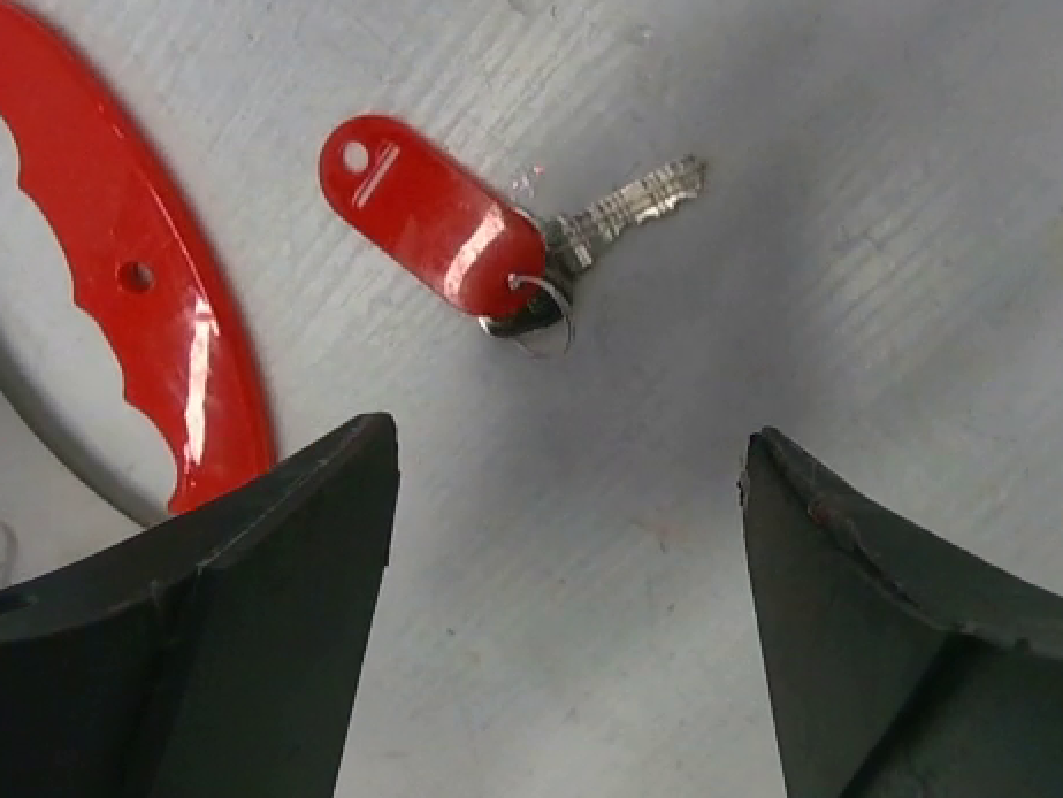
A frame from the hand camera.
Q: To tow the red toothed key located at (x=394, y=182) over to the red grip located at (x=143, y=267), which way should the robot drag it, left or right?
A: left
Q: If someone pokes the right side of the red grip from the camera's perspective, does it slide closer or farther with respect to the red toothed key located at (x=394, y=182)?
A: farther
